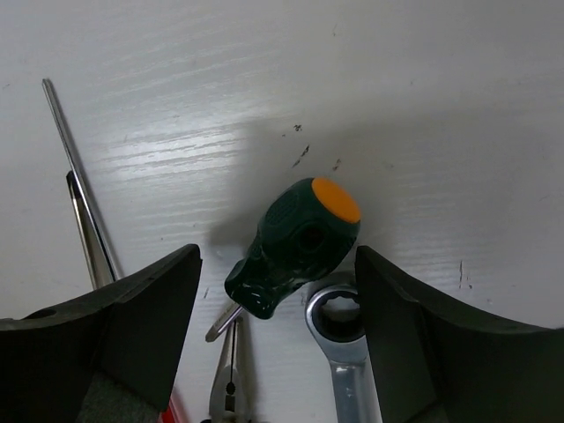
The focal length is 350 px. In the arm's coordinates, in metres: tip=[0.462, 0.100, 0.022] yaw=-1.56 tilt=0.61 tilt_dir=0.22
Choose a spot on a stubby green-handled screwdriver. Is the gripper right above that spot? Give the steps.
Stubby green-handled screwdriver: pixel (308, 229)
Going straight down, the gripper lands at: (276, 253)
Gap right in the image ~ 0.016 m
Gap up in the image ~ 0.020 m
Image right, in the arm's axes = (cos(yaw), sin(yaw)) = (cos(-1.56), sin(-1.56)) = (0.011, -1.000)
Image up, in the arm's axes = (-sin(yaw), cos(yaw)) = (1.000, 0.011)
Move = gap right * image right + gap up * image up = 0.016 * (0.011, -1.000) + 0.020 * (1.000, 0.011) = (0.020, -0.016) m
Goal = tip + move = (0.462, 0.100) + (0.020, -0.016) = (0.482, 0.084) m
Length of the move = sqrt(0.020**2 + (-0.016)**2) = 0.026 m
Lined up (within 0.02 m)? 0.026 >= 0.02, so no
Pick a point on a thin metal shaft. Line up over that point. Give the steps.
Thin metal shaft: pixel (92, 215)
Going straight down, the gripper lands at: (276, 253)
Gap right in the image ~ -0.087 m
Gap up in the image ~ 0.012 m
Image right, in the arm's axes = (cos(yaw), sin(yaw)) = (cos(-1.56), sin(-1.56)) = (0.011, -1.000)
Image up, in the arm's axes = (-sin(yaw), cos(yaw)) = (1.000, 0.011)
Move = gap right * image right + gap up * image up = -0.087 * (0.011, -1.000) + 0.012 * (1.000, 0.011) = (0.011, 0.087) m
Goal = tip + move = (0.462, 0.100) + (0.011, 0.087) = (0.473, 0.187) m
Length of the move = sqrt(0.011**2 + 0.087**2) = 0.088 m
Lined up before the move (within 0.02 m)? 0.088 >= 0.02, so no
